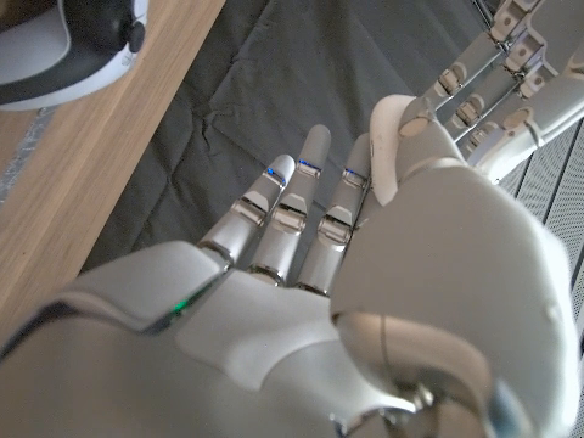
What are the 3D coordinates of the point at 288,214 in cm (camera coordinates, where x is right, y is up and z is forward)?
(0.0, 0.2, 12.5)

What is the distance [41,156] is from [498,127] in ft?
1.192

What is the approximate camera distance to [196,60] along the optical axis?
521mm

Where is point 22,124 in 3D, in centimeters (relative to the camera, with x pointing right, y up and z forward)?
(-19.0, 6.2, 22.8)

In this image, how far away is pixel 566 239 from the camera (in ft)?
3.592

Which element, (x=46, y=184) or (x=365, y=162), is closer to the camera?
(x=365, y=162)

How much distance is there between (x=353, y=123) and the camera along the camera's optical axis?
63.5 centimetres

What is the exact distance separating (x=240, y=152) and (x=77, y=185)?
0.265 meters

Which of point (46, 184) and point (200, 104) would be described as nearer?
point (46, 184)

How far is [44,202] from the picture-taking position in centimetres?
30.1

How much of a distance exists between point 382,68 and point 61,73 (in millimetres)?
649

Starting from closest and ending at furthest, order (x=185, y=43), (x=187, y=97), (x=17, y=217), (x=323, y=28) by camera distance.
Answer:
(x=17, y=217)
(x=185, y=43)
(x=187, y=97)
(x=323, y=28)

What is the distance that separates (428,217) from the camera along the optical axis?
0.186 ft

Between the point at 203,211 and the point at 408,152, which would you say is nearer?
the point at 408,152

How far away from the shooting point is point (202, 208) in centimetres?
53.5

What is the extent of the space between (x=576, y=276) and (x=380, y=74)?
1208 mm

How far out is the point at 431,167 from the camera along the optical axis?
7.4 centimetres

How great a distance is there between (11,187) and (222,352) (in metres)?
0.283

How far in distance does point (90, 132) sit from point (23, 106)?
0.496 ft

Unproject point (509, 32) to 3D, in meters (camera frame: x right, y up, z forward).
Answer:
(0.144, 0.114, 0.163)

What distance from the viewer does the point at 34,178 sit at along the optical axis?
0.887 feet

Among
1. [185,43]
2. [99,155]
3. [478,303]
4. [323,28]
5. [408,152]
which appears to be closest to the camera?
[478,303]

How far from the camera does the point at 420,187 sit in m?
0.063
